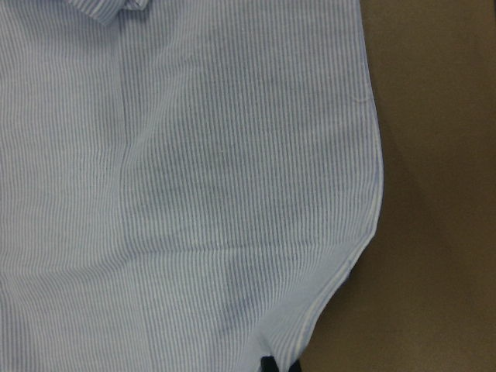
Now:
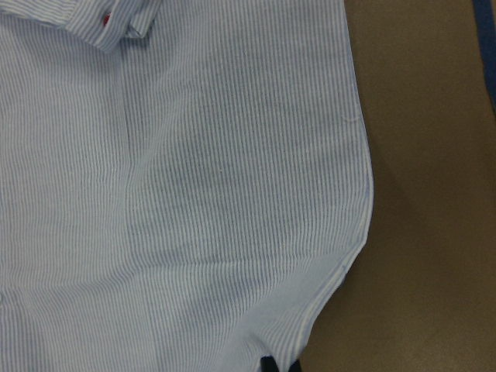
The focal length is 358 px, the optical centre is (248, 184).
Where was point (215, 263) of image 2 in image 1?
[214, 250]
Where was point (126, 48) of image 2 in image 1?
[125, 21]
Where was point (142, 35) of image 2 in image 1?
[141, 7]
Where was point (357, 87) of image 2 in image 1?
[368, 66]
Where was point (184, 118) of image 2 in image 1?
[185, 95]
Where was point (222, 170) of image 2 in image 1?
[223, 151]
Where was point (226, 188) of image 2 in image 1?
[227, 171]
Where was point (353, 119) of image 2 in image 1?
[363, 100]
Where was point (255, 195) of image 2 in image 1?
[258, 179]
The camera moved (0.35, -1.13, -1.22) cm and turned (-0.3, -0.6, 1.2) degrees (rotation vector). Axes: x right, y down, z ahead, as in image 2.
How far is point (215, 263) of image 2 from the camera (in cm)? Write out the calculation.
Match in image 1: (214, 250)
Lens distortion: small
Without the rotation = (214, 250) rotated by (0.3, 0.6, -1.2) degrees = (219, 249)
Shift in y = 249 − 263 = -14 px
Pixels from centre = 249 − 184 = 65 px
Depth = (focal length × move down − pixels from centre × move ahead) / shift = (358 × (-1.13) − 65 × (-1.22)) / (-14) = (-404.54 − (-79.3)) / (-14) = -325.24 / (-14) = 23.2 cm
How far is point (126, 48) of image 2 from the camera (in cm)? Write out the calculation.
Match in image 1: (125, 21)
Lens distortion: small
Without the rotation = (125, 21) rotated by (0.3, 0.6, -1.2) degrees = (125, 22)
Shift in y = 22 − 48 = -26 px
Pixels from centre = 22 − 184 = -162 px
Depth = (focal length × move down − pixels from centre × move ahead) / shift = (358 × (-1.13) − (-162) × (-1.22)) / (-26) = (-404.54 − 197.64) / (-26) = -602.18 / (-26) = 23.2 cm
